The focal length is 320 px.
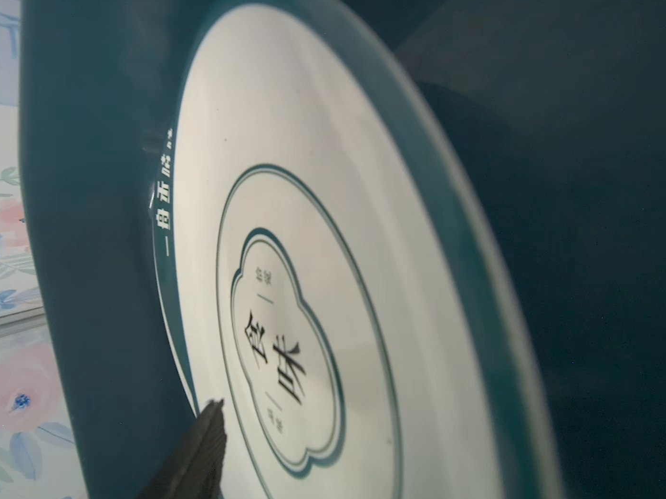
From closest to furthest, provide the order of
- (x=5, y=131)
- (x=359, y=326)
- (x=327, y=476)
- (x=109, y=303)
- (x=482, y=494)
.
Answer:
(x=482, y=494)
(x=359, y=326)
(x=327, y=476)
(x=109, y=303)
(x=5, y=131)

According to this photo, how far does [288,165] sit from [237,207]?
0.038 meters

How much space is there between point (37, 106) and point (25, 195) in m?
0.051

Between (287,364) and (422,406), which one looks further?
(287,364)

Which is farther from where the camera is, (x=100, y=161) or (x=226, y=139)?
(x=100, y=161)

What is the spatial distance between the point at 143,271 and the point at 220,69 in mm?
124

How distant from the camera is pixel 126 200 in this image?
0.534 feet

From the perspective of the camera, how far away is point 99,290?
0.528 ft

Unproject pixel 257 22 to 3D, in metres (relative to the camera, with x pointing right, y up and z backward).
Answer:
(-0.020, 0.056, -0.081)

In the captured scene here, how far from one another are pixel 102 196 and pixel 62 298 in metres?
0.051

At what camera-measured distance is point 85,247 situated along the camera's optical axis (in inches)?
6.14

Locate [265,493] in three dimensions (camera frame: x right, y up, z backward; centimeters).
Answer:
(-3.0, -10.1, -14.3)

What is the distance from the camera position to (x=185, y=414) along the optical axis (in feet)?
0.585

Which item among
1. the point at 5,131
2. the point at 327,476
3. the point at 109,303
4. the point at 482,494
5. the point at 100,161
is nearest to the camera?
the point at 482,494

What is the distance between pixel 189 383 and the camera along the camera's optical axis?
0.175 meters

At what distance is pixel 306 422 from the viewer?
0.116 m

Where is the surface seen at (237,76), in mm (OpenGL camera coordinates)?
(-31, 52, -99)

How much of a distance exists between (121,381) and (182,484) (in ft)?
0.424

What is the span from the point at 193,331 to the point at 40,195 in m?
0.093

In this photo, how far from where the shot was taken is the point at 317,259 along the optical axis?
0.315 feet

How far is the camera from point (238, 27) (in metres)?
0.088

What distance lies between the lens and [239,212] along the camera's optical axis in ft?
0.404

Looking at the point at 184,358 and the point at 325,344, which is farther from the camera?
the point at 184,358
